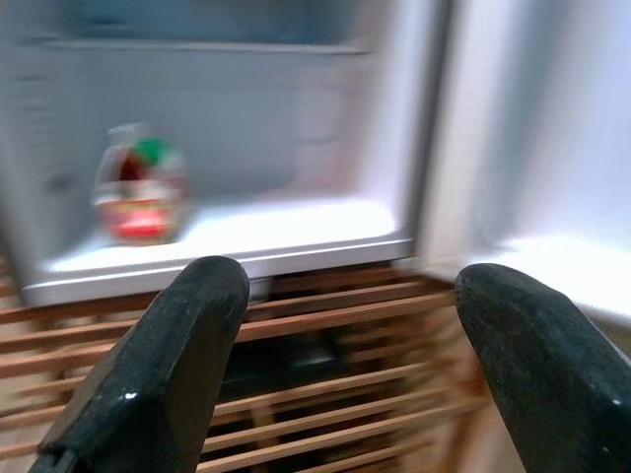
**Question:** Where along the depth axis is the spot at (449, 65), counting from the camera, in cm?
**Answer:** 35.9cm

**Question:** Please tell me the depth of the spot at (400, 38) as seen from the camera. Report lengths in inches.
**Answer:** 16.9in

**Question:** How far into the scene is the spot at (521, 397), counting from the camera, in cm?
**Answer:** 7.4cm

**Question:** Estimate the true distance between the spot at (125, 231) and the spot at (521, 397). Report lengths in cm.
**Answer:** 39.0cm

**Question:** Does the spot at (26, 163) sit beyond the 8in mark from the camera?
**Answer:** yes

